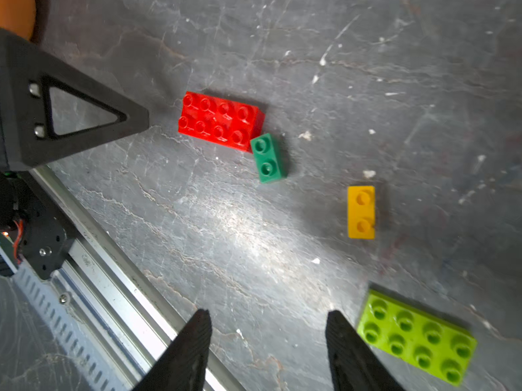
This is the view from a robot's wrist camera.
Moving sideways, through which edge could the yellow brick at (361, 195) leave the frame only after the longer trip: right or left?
Left

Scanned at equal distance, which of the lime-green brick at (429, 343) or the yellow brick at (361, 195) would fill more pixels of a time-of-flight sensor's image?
The lime-green brick

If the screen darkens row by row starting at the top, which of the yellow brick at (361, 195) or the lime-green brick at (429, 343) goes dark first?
The yellow brick

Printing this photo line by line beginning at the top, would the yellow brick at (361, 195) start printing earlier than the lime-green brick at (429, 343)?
Yes

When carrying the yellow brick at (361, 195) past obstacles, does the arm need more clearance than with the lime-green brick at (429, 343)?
No

